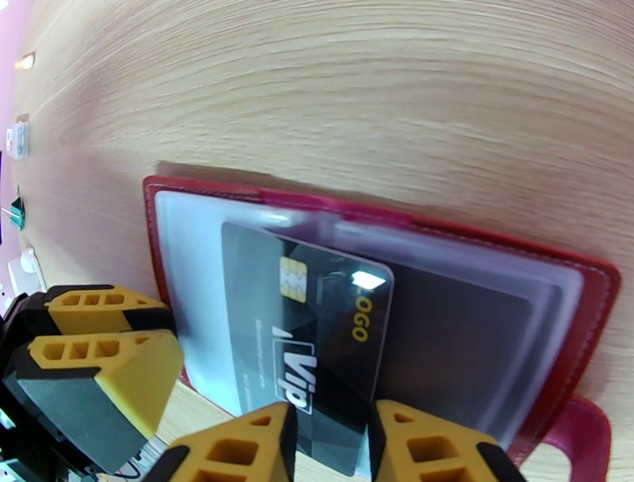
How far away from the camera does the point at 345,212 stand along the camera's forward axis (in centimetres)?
8.4

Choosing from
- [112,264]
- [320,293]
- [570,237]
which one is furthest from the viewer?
[112,264]

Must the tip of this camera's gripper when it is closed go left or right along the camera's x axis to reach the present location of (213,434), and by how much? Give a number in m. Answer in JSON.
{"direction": "left", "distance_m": 0.030}

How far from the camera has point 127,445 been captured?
88 mm

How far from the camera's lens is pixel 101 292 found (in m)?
0.12

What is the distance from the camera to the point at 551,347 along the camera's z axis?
0.213 feet

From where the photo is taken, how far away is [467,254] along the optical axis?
7.1cm

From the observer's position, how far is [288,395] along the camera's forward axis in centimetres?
10.2

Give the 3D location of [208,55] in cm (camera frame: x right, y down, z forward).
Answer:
(-4.0, -6.5, 9.2)

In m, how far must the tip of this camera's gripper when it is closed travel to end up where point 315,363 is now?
0.02

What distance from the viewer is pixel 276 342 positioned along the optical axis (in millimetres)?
97

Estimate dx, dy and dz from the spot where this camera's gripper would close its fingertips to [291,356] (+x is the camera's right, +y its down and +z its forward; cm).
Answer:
(-1.3, -1.7, 0.5)

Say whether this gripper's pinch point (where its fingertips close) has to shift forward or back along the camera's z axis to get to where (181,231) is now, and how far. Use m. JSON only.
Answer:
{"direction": "forward", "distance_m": 0.018}

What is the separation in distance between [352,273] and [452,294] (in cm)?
2.4

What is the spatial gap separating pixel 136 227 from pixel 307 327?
99 millimetres

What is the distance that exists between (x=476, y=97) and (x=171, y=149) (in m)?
0.10

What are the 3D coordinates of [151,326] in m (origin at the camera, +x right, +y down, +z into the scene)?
(-0.076, 0.033, 0.127)

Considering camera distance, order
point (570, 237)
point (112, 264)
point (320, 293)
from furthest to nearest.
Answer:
point (112, 264) > point (320, 293) > point (570, 237)

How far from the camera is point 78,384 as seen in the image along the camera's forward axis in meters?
0.07

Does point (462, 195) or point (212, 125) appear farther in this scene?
point (212, 125)

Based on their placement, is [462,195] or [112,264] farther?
[112,264]

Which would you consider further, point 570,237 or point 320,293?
point 320,293

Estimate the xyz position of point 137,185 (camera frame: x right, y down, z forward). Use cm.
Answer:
(-8.3, -2.8, 12.6)

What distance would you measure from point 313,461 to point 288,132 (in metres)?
0.13

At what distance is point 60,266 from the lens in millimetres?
221
